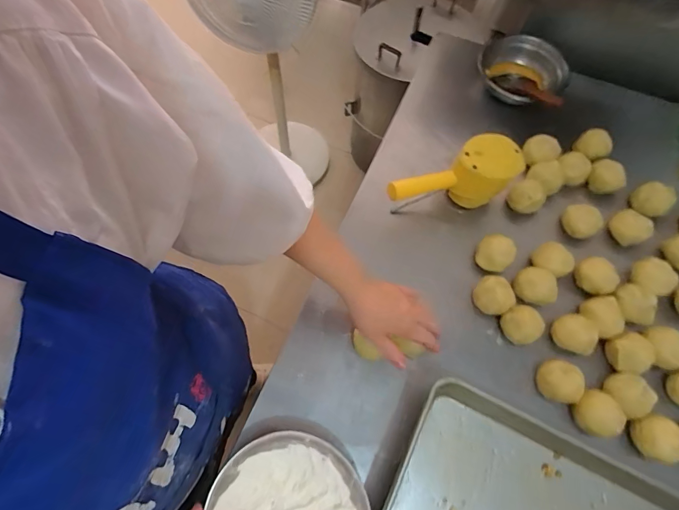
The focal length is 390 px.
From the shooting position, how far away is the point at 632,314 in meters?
0.590

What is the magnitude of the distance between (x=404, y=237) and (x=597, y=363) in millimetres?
347

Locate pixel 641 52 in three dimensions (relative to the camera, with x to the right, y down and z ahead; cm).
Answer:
(61.5, -41.5, 83.0)

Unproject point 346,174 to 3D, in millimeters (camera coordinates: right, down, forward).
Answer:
(28, -361, 1737)

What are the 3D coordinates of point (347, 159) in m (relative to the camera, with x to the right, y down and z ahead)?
(0.031, -0.413, 1.690)

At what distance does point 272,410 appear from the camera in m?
0.529

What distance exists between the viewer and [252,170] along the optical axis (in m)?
0.334

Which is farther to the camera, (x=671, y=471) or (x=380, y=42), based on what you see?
(x=380, y=42)

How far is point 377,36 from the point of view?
120.5 cm

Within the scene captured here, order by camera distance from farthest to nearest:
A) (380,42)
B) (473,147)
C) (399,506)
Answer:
(380,42), (473,147), (399,506)

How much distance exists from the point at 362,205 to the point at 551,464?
479 millimetres

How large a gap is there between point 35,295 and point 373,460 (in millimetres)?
469

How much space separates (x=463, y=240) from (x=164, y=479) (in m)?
0.540

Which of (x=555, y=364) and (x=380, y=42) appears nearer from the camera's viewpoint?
(x=555, y=364)

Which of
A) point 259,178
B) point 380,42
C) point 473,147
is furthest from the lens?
point 380,42

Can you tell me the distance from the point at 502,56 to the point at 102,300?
84.0cm

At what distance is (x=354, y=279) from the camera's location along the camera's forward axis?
466mm

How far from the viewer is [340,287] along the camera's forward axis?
1.539ft

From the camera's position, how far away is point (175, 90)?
26.3 centimetres

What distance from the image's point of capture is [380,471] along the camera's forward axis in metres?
0.511

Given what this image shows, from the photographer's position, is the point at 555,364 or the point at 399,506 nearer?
the point at 399,506

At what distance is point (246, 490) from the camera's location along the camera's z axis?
472mm

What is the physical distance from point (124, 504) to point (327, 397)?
299 millimetres
